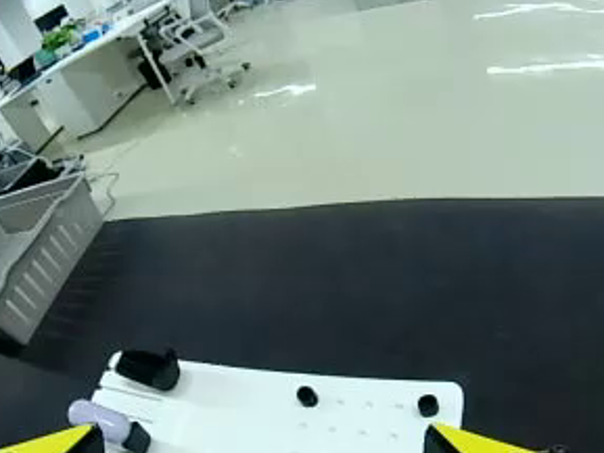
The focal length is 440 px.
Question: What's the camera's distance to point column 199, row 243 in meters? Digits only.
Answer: 0.458

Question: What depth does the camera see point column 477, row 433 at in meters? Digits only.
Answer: 0.225

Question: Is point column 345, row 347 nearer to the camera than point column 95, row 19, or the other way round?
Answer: point column 345, row 347

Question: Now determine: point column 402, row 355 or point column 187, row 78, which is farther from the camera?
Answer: point column 187, row 78

